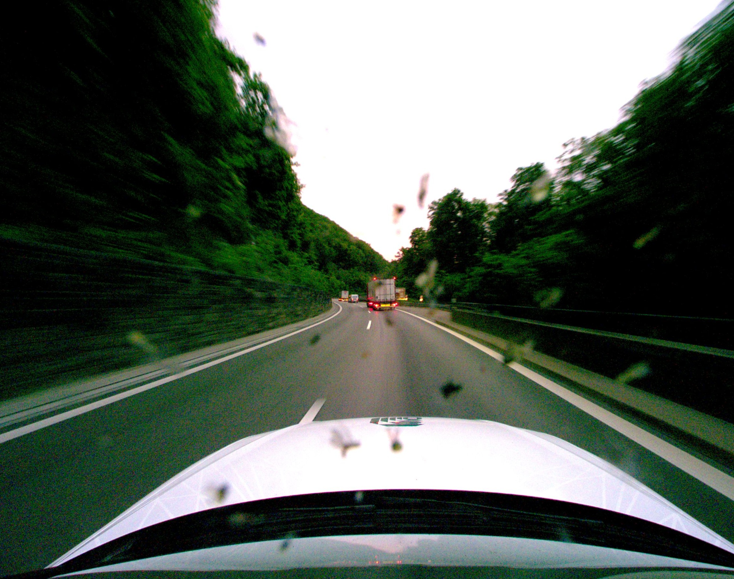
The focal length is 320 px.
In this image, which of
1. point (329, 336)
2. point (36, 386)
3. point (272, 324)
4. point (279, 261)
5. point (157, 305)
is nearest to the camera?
point (36, 386)

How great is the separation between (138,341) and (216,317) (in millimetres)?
3580

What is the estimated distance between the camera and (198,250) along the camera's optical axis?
18.8 meters

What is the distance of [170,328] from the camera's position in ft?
30.1

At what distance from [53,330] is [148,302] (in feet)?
7.64

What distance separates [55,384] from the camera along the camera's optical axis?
20.1 feet

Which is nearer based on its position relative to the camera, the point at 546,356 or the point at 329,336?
the point at 546,356

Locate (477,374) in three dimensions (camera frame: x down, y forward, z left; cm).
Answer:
(162, 591, -216)

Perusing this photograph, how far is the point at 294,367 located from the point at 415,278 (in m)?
68.9

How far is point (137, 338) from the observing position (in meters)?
8.04

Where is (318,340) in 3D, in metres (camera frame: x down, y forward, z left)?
(1.95, 12.34, 1.80)

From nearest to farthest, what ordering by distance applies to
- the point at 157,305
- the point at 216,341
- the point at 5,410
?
1. the point at 5,410
2. the point at 157,305
3. the point at 216,341

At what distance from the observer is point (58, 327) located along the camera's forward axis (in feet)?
20.9

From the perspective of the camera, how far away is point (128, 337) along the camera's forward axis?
7.81 meters

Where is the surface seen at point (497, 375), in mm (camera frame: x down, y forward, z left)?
(1623, 5839, -2514)

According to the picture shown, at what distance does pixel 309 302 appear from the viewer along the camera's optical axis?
26539mm

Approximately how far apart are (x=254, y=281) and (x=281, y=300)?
151 inches

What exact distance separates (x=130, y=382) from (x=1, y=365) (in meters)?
1.74

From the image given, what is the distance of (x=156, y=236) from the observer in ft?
51.3

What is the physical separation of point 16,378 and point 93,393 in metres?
1.01

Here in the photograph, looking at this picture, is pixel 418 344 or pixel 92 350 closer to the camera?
pixel 92 350

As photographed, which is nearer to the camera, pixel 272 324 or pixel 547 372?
pixel 547 372

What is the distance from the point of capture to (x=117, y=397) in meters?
5.60
